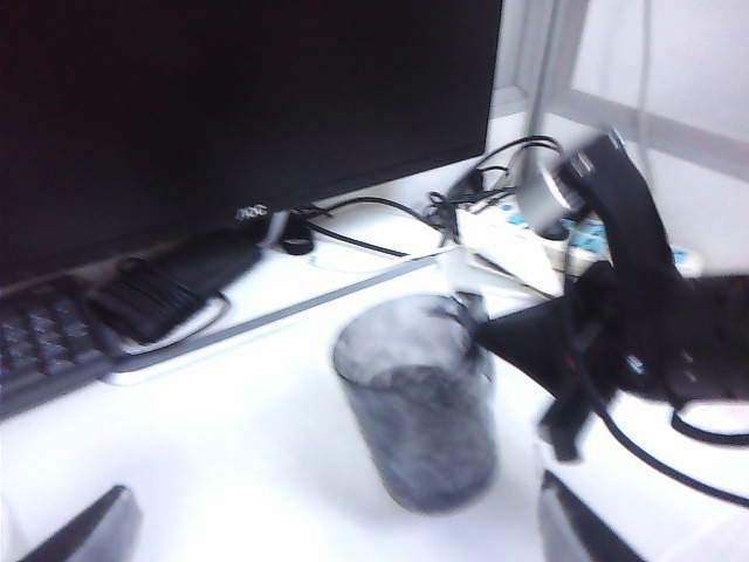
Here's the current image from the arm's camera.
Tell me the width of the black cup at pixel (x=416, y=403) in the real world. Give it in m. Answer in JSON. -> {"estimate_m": 0.071}
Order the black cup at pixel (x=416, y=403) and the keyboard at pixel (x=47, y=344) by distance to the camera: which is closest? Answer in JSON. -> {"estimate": "black cup"}
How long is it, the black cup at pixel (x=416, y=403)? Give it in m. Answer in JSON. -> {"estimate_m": 0.128}
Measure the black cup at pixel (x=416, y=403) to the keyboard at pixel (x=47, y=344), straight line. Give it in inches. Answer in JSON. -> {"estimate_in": 12.0}
